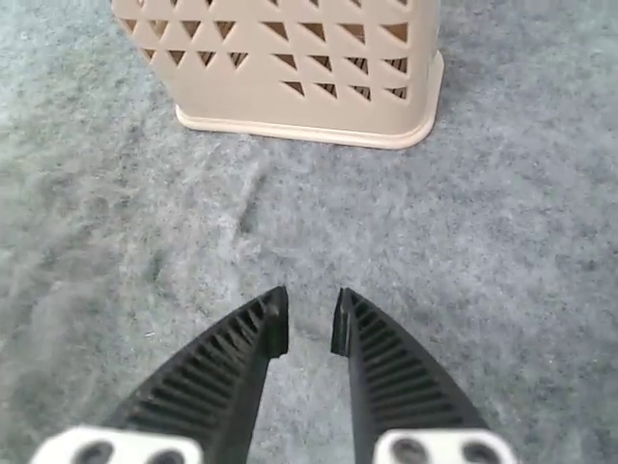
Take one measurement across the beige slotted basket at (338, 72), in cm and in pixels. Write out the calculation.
Physical size ~ 14.4 cm
Edges: (156, 74), (441, 74)
Size in the image = 441 - 156 = 285 px
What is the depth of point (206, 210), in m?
0.214
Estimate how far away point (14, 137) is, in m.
0.261
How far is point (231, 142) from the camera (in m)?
0.232
